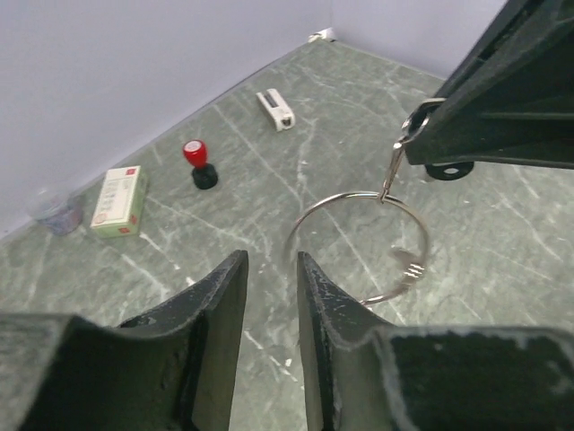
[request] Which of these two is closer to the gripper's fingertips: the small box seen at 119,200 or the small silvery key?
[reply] the small silvery key
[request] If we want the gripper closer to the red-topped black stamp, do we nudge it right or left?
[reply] left
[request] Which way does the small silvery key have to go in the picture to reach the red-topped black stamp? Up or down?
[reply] up
